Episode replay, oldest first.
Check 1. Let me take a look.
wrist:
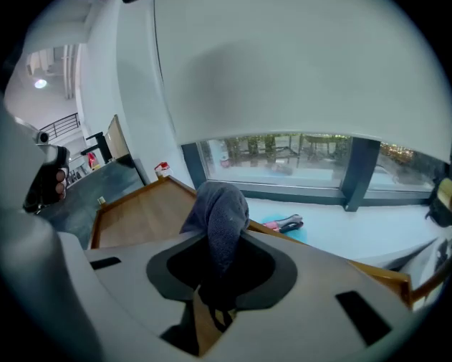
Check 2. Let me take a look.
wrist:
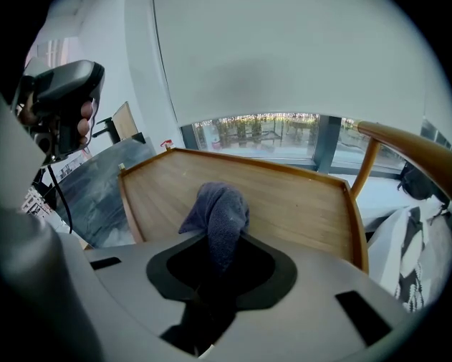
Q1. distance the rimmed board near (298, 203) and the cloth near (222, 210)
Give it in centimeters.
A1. 13.6 cm

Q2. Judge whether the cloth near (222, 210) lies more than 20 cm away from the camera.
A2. nope

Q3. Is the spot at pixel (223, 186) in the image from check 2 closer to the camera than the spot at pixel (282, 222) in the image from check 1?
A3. yep

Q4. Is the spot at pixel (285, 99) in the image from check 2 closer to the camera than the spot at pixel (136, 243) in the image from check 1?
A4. nope

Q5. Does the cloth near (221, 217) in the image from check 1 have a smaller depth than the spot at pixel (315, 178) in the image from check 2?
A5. yep

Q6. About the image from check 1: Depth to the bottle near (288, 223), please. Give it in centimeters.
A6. 36.7 cm

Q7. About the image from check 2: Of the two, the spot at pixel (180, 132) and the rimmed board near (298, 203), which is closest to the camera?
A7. the rimmed board near (298, 203)

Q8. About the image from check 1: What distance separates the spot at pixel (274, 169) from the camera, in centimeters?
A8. 77.9 cm

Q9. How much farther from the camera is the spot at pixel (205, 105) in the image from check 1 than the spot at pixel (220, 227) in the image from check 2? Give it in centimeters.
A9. 28.3 cm

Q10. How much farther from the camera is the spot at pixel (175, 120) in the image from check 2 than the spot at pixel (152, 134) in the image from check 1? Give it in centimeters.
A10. 18.3 cm

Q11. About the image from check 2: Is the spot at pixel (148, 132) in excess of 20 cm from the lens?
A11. yep

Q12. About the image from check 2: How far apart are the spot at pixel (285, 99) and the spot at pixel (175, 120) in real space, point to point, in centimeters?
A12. 63.9 cm

